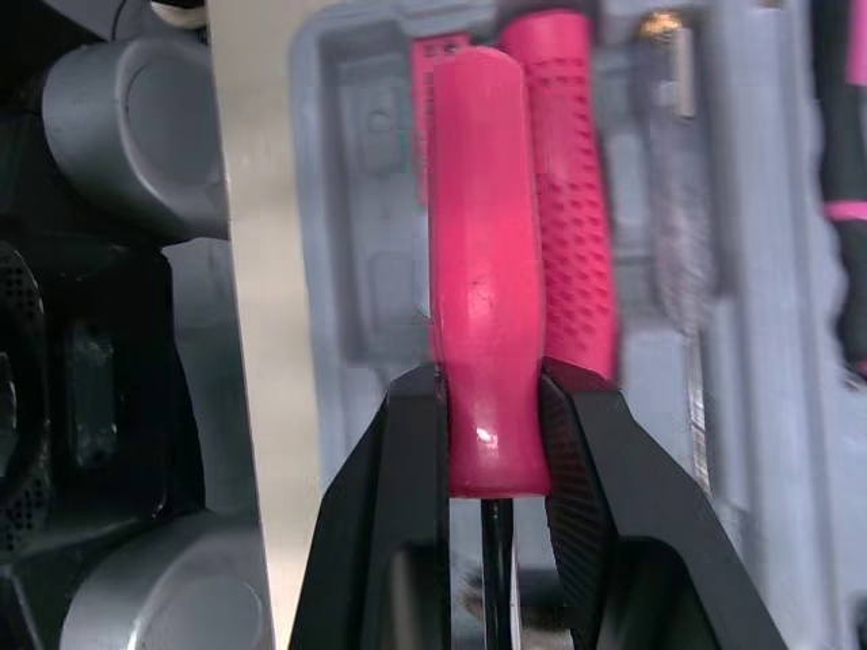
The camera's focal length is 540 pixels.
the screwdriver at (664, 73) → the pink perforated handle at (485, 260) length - 3.7 inches
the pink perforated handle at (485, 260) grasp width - 0.7 inches
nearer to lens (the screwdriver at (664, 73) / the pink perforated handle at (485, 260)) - the pink perforated handle
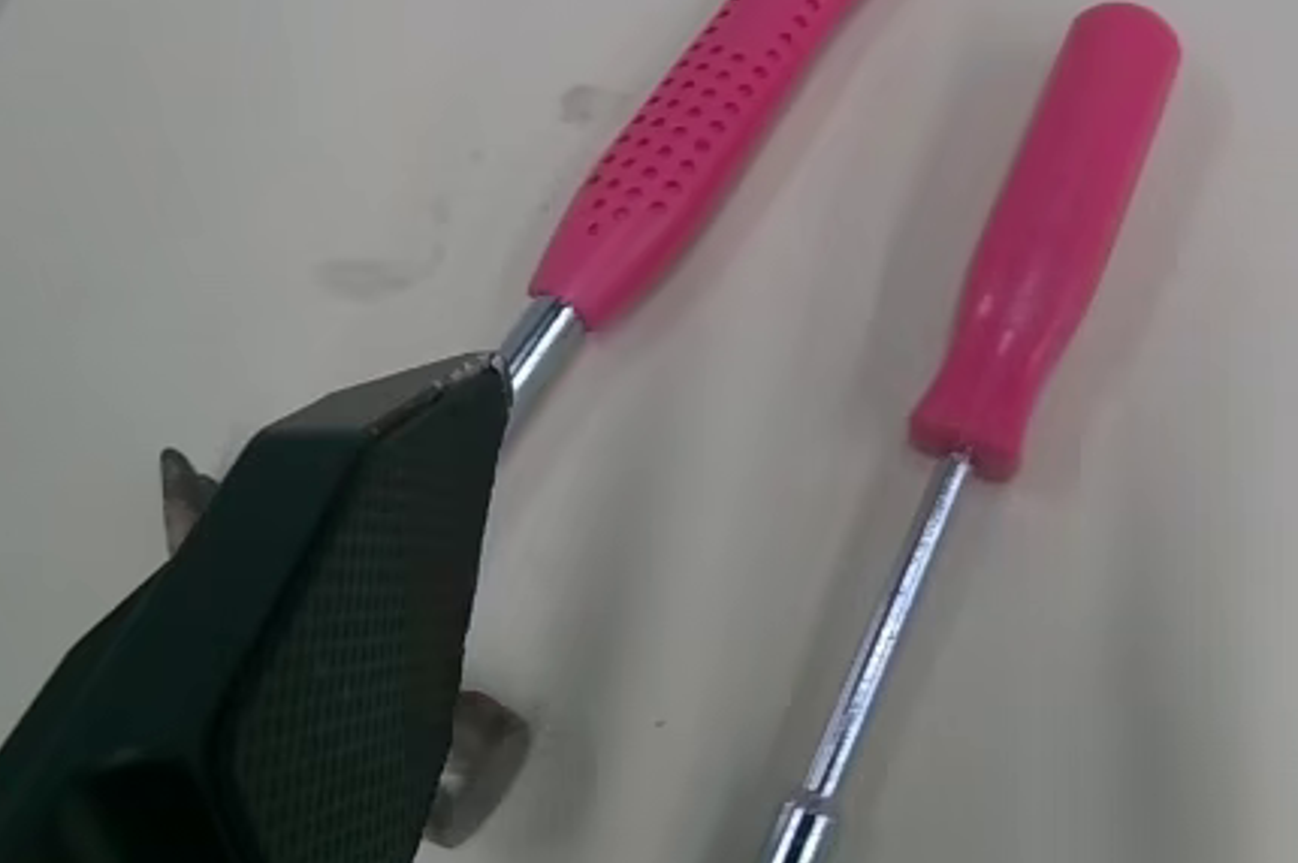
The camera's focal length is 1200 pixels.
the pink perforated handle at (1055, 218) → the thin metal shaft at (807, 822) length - 3.7 inches
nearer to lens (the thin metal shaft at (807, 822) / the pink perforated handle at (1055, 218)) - the thin metal shaft
